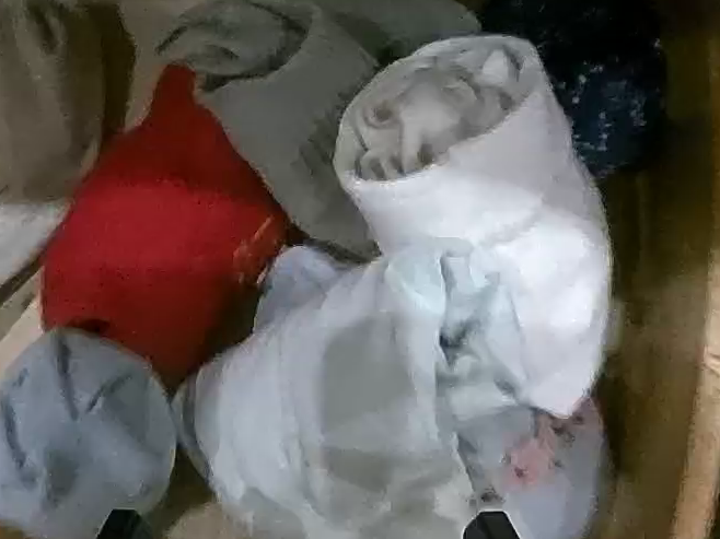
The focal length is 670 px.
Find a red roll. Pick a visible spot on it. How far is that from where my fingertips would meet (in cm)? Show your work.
Where the fingertips would meet: pixel (299, 532), depth ≈ 12.9 cm
Red roll: pixel (155, 221), depth ≈ 18.8 cm
Forward = object depth - fingertip depth = 18.8 - 12.9 = 5.9 cm
Right of the fingertips ≈ -4.1 cm
Down from the fingertips ≈ -7.3 cm
Straight-line distance = √(forward² + right² + down²) = √(5.9² + (-4.1)² + (-7.3)²) = 10.2 cm
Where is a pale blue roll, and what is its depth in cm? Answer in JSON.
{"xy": [69, 431], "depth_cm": 16.2}
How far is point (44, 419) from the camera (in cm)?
16.2
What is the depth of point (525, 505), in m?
0.190
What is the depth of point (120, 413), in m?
0.168
